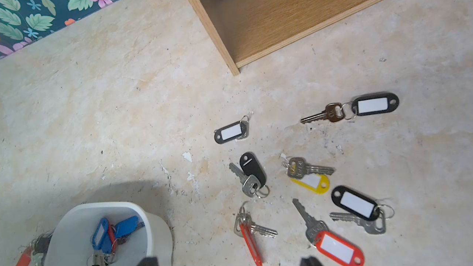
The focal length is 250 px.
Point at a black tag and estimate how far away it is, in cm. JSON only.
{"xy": [250, 165], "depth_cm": 32.6}
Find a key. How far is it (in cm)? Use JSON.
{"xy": [333, 114], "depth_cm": 30.9}
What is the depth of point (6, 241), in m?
0.46
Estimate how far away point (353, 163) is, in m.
0.28
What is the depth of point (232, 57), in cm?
38.2
